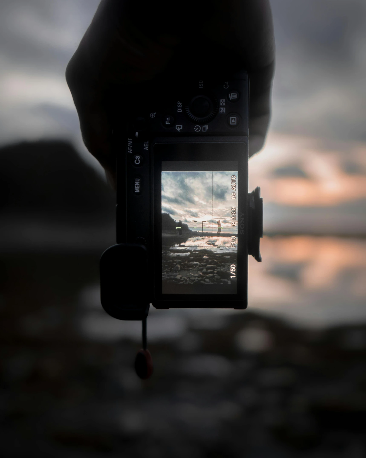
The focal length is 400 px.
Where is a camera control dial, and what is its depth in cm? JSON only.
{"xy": [201, 109], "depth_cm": 19.6}
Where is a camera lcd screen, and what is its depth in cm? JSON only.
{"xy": [199, 227], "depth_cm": 19.9}
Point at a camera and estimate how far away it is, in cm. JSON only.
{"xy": [182, 199], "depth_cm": 19.8}
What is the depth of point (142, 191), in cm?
20.1
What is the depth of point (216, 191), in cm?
19.9
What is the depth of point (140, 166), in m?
0.20
